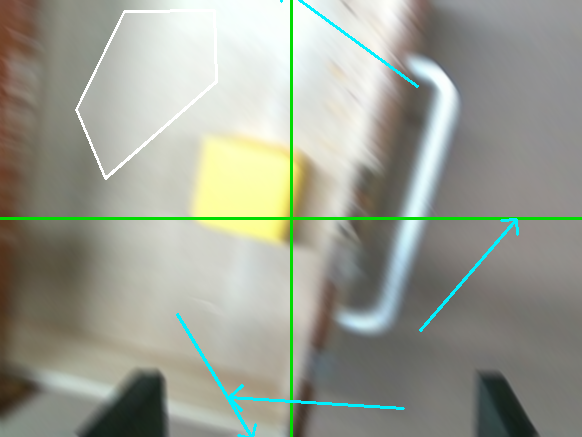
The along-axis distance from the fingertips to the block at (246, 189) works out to 14.9 centimetres.
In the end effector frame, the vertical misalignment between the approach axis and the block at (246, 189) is 5.0 centimetres up.
